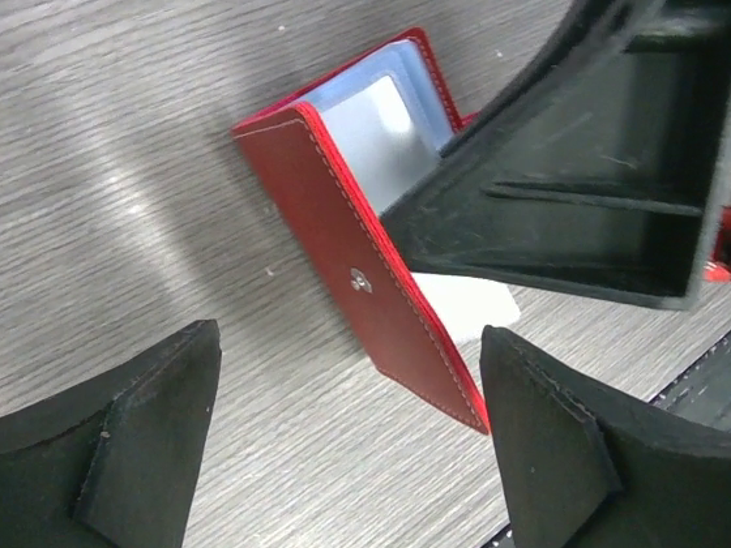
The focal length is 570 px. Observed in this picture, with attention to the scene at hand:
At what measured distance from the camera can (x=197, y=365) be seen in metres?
0.129

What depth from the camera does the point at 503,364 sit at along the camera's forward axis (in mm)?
128

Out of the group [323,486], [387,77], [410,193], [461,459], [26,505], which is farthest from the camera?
[461,459]

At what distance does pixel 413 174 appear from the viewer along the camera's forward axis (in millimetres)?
223

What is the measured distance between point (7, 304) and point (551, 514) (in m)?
0.159

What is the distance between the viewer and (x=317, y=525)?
0.231 metres

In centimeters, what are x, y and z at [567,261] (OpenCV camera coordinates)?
(5.1, -0.3, 14.5)

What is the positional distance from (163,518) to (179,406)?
0.021m

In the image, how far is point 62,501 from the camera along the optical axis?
70 mm

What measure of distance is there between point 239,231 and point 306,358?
5.6 cm

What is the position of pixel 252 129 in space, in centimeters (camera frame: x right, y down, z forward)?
(-3.4, -4.3, 16.8)

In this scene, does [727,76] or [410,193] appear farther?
[410,193]

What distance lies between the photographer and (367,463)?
0.239m

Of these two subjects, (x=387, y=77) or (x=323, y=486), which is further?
(x=323, y=486)

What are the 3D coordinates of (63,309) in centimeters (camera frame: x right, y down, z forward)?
(-9.5, 1.1, 17.4)

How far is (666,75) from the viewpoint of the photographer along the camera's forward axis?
121mm

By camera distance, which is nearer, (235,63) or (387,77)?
(235,63)

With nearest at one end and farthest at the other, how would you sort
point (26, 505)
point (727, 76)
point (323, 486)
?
point (26, 505)
point (727, 76)
point (323, 486)

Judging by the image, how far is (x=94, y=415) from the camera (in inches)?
3.30

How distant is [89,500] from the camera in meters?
0.077

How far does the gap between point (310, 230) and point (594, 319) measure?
18.4 cm

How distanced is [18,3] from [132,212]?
0.066m

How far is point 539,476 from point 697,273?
6.1cm
